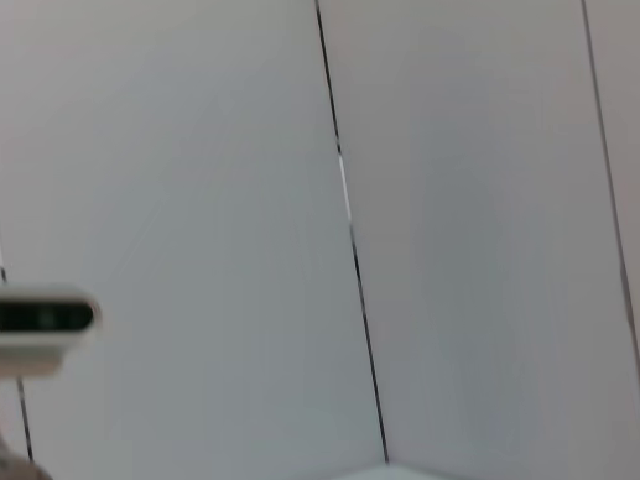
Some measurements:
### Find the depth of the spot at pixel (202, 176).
Maybe 0.860 m.

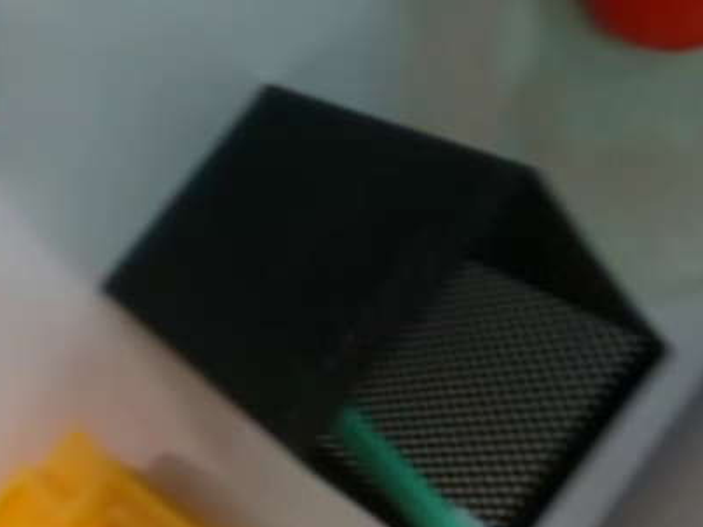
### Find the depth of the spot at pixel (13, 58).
Maybe 0.253 m.

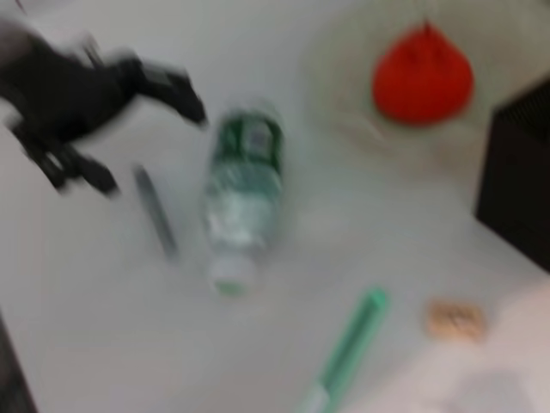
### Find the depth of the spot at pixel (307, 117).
Maybe 0.469 m.

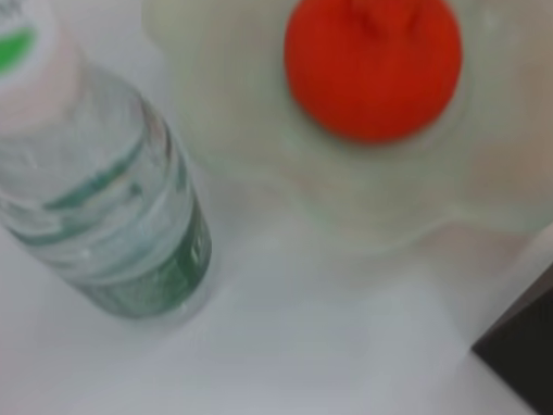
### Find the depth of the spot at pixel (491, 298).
Maybe 0.301 m.

